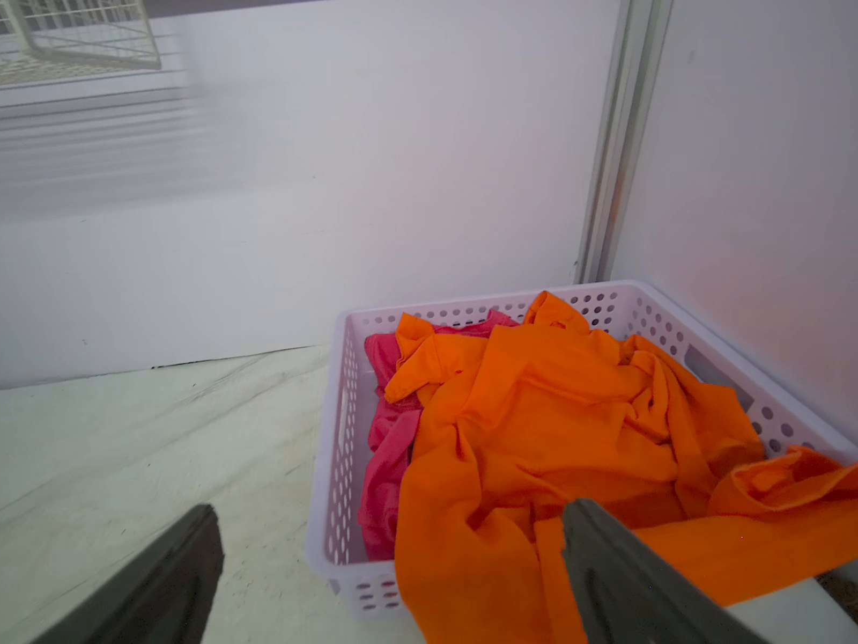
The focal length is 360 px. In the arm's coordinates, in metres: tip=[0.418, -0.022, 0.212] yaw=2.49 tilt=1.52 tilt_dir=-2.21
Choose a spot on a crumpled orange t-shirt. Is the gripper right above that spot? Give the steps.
Crumpled orange t-shirt: pixel (549, 434)
Where the gripper would land: below the picture
Gap right in the picture ≈ 0.109 m
Gap up in the picture ≈ 0.144 m
Picture right, in the arm's axes = (cos(yaw), sin(yaw)) = (cos(2.49), sin(2.49)) = (-0.795, 0.606)
Picture up, in the arm's axes = (-sin(yaw), cos(yaw)) = (-0.606, -0.795)
Move = gap right × picture right + gap up × picture up = 0.109 × (-0.795, 0.606) + 0.144 × (-0.606, -0.795) = (-0.174, -0.048) m
Target = tip + move = (0.418, -0.022) + (-0.174, -0.048) = (0.244, -0.070) m
Distance to move = √((-0.174)² + (-0.048)²) = 0.180 m
Lined up (within 0.02 m)? 0.180 ≥ 0.02, so no
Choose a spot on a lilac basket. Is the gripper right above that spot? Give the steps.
Lilac basket: pixel (338, 473)
Where the gripper would land: below the picture
Gap right in the picture ≈ -0.053 m
Gap up in the picture ≈ 0.119 m
Picture right, in the arm's axes = (cos(yaw), sin(yaw)) = (cos(2.49), sin(2.49)) = (-0.795, 0.606)
Picture up, in the arm's axes = (-sin(yaw), cos(yaw)) = (-0.606, -0.795)
Move = gap right × picture right + gap up × picture up = -0.053 × (-0.795, 0.606) + 0.119 × (-0.606, -0.795) = (-0.030, -0.127) m
Target = tip + move = (0.418, -0.022) + (-0.030, -0.127) = (0.388, -0.149) m
Distance to move = √((-0.030)² + (-0.127)²) = 0.130 m
Lined up (within 0.02 m)? 0.130 ≥ 0.02, so no
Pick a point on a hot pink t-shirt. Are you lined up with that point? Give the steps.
Hot pink t-shirt: pixel (385, 480)
Where the gripper would land: below the picture
Gap right in the picture ≈ -0.019 m
Gap up in the picture ≈ 0.117 m
Picture right, in the arm's axes = (cos(yaw), sin(yaw)) = (cos(2.49), sin(2.49)) = (-0.795, 0.606)
Picture up, in the arm's axes = (-sin(yaw), cos(yaw)) = (-0.606, -0.795)
Move = gap right × picture right + gap up × picture up = -0.019 × (-0.795, 0.606) + 0.117 × (-0.606, -0.795) = (-0.056, -0.105) m
Target = tip + move = (0.418, -0.022) + (-0.056, -0.105) = (0.362, -0.127) m
Distance to move = √((-0.056)² + (-0.105)²) = 0.119 m
Lined up (within 0.02 m)? 0.119 ≥ 0.02, so no
